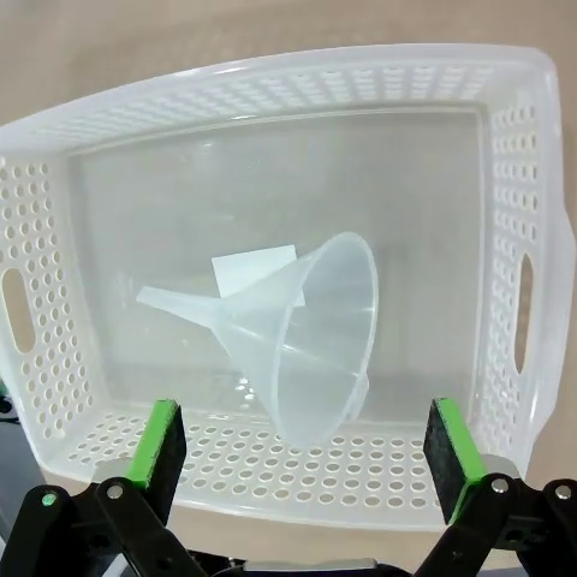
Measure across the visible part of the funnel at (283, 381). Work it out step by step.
Actual size ≈ 10.1 cm
Opposite edges: (256, 283), (301, 446)
Size in pixels = sqrt((301 - 256)^2 + (446 - 283)^2) = 169 px
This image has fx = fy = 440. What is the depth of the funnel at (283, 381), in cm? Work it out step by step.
Distance = focal length * actual size / size in pixels = 440 * 10.1 / 169 = 26.3 cm
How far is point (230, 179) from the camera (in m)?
0.24
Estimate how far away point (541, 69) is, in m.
0.12
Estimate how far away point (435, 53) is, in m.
0.13
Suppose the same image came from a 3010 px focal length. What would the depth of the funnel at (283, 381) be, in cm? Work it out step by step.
Distance = focal length * actual size / size in pixels = 3010 * 10.1 / 169 = 179.9 cm
